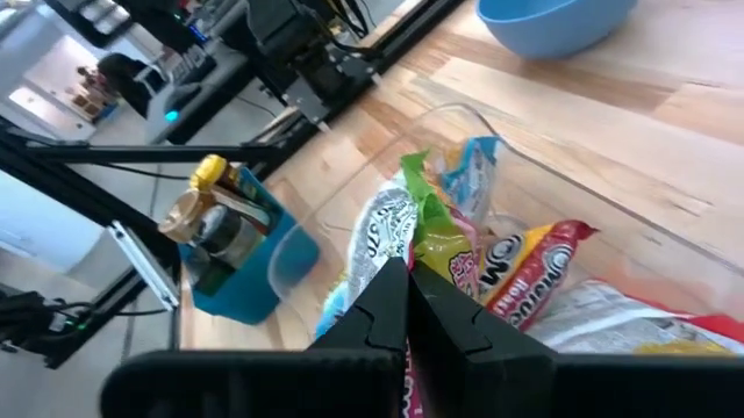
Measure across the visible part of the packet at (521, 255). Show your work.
Physical size ~ 3.4 cm
Edges: (500, 241), (559, 282)
Size in the image = sqrt((559 - 500)**2 + (282 - 241)**2) = 72 px
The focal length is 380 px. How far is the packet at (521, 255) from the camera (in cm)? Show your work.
Distance from the camera = focal length * physical size / size in the image = 380 * 3.4 / 72 = 17.9 cm
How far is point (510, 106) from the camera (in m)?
0.38
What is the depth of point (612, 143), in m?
0.28
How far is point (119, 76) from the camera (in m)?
3.77
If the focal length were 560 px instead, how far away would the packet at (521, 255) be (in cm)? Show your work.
Distance from the camera = focal length * physical size / size in the image = 560 * 3.4 / 72 = 26.4 cm
